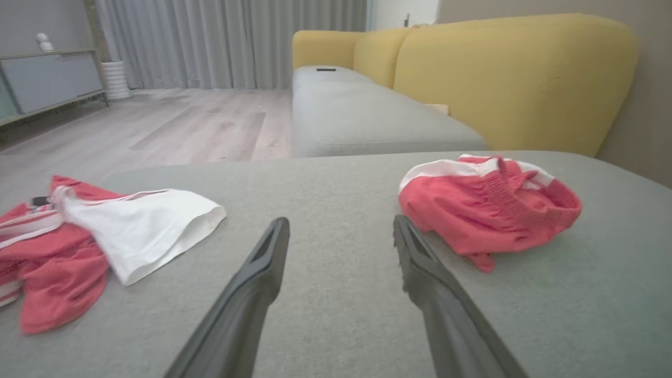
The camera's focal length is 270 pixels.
Operator: What's the depth to point <441, 79>? A rough figure will do. Tell me briefly.
Robot: About 115 centimetres from the camera.
Operator: Kindly provide the distance between point <359, 139> and point <334, 142>. A rough figure will do. Tell me briefly.
Robot: Best guess: 7 centimetres.
Operator: What's the camera's distance to point <359, 139>? A rough figure will do. Tell me briefly.
Robot: It's 73 centimetres away.
Operator: From the camera's viewpoint, is point <614, 192> closer in than point <486, 303>? Return a boolean.
Robot: False
Operator: Please tell me the depth of point <334, 142> as seen from the camera. A rough figure will do. Tell me briefly.
Robot: About 72 centimetres from the camera.
Operator: does point <183, 68> sit further than 600 centimetres away from the lens
Return a boolean.
Robot: False
Operator: Depth estimate for point <480, 237>, please. A rough figure will do. Tell me briefly.
Robot: Looks like 24 centimetres.
